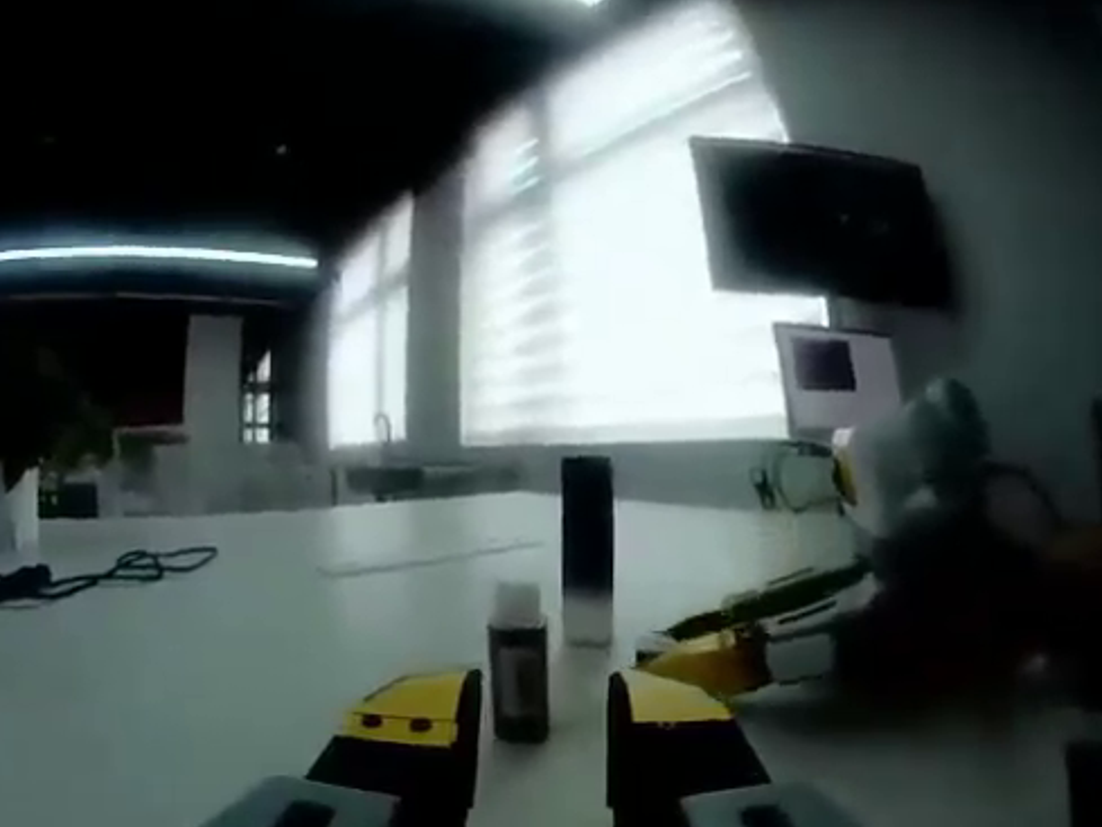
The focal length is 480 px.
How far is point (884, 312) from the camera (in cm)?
86.7
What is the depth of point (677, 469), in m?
1.45
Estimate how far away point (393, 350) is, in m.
3.02
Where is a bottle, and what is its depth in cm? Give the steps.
Pixel: (517, 623)
Endpoints: (489, 663), (546, 661)
Span in pixels = sqrt((546 - 489)**2 + (663 - 661)**2) = 57 px
Real span ~ 2.3 cm
Depth = focal length * real span / span in pixels = 480 * 2.3 / 57 = 19.4 cm
